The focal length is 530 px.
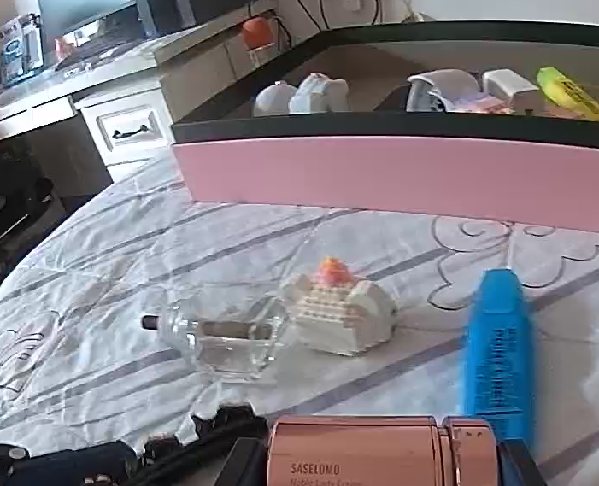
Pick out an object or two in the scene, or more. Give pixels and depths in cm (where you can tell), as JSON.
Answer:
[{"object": "monitor", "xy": [78, 0], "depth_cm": 154.6}, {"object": "clear glass bottle", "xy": [224, 337]}, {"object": "blue highlighter", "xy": [496, 354], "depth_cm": 17.2}, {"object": "white toy-brick cake", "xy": [339, 307], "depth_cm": 20.2}, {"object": "pink box", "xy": [404, 171], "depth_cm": 27.8}]

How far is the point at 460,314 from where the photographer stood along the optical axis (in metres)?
0.21

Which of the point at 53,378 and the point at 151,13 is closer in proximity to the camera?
the point at 53,378

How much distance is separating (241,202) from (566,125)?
0.21 meters

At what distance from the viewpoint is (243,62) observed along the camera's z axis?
1.31 m

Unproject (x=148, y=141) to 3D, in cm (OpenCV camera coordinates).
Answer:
(-36.3, -24.8, 121.2)

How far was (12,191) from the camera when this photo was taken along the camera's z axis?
1769mm

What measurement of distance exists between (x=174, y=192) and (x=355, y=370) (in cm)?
24.7

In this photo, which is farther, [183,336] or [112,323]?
[112,323]

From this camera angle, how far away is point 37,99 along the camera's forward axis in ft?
4.27

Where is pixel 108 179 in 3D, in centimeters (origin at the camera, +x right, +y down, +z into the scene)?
(-85.4, -29.9, 224.7)

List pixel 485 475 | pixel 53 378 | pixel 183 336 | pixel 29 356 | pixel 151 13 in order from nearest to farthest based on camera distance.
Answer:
pixel 485 475
pixel 183 336
pixel 53 378
pixel 29 356
pixel 151 13

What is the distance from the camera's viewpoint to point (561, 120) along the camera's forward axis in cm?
22.0

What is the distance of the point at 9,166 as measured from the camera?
5.840 ft

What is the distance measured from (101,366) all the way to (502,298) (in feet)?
0.62

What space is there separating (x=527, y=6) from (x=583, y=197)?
3.885 ft

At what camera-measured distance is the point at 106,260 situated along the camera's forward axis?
0.34 meters

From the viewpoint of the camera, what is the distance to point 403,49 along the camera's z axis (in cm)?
47.2
